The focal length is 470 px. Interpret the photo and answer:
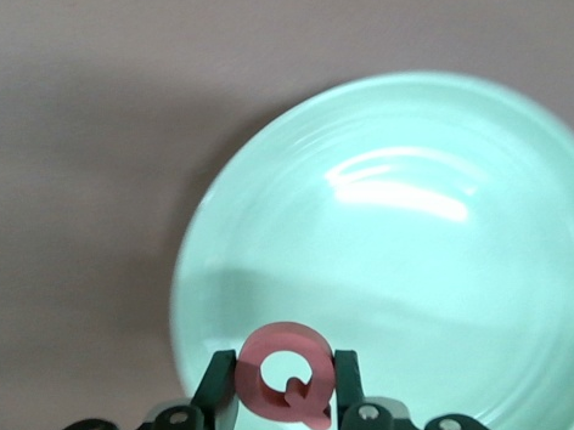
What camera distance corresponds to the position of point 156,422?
0.12 metres

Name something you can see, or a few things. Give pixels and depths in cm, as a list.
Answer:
- pale green plate (434, 191): 21.2 cm

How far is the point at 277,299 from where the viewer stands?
215mm

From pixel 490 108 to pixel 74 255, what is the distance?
0.19 meters

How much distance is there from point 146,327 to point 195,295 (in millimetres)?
37

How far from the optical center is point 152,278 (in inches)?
8.45

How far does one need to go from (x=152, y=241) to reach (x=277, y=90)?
0.09 meters

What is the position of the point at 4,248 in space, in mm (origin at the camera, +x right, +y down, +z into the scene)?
(-122, 14, 210)

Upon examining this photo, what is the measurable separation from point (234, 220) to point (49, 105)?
0.302 ft

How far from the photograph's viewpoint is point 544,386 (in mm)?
220

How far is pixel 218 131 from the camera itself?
0.678 feet

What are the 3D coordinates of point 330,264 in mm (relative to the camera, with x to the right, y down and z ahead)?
(20, 22, 215)

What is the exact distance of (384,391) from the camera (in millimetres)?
225

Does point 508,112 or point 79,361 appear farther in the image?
point 79,361

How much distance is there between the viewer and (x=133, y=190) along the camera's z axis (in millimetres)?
209

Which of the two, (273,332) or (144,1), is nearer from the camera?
(273,332)

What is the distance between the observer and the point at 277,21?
20.1 centimetres

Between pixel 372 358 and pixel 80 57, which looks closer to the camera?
pixel 80 57
